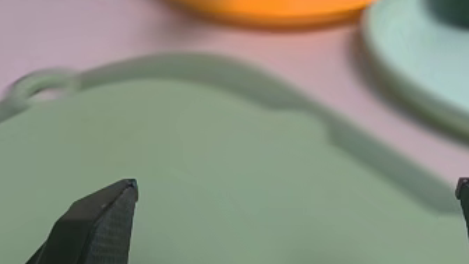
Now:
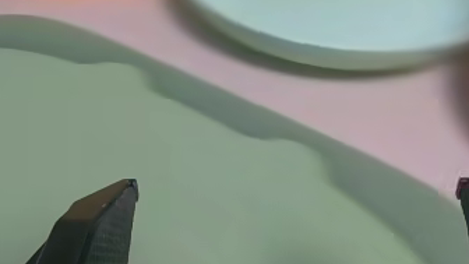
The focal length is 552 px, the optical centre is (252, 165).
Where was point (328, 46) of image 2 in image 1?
out of view
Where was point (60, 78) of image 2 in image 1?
[246, 118]
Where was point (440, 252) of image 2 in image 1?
out of view
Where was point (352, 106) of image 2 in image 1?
out of view
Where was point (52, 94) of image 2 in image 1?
[237, 132]
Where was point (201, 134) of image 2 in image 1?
[374, 195]
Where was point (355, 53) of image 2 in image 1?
out of view
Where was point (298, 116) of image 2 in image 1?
out of view
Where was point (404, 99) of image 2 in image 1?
out of view
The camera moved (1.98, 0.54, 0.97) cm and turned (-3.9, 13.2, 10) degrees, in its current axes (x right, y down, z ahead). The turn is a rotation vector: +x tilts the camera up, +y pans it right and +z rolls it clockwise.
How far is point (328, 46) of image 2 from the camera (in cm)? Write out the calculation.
In image 1: out of view, so can't triangulate
Estimated depth ≈ 27.1 cm
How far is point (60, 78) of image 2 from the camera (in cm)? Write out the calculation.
In image 1: (246, 118)
Lens distortion: small
With the camera's turn undone = (246, 118) rotated by (3.9, -13.2, -10) degrees = (104, 91)
Shift in x = 104 - 60 = 44 px
Pixels from centre = 104 - 252 = -148 px
Depth = (focal length × move right - pixels from centre × move ahead) / shift = (552 × 1.98 - (-148) × 0.97) / 44 = (1092.96 - (-143.56)) / 44 = 1236.52 / 44 = 28.1 cm
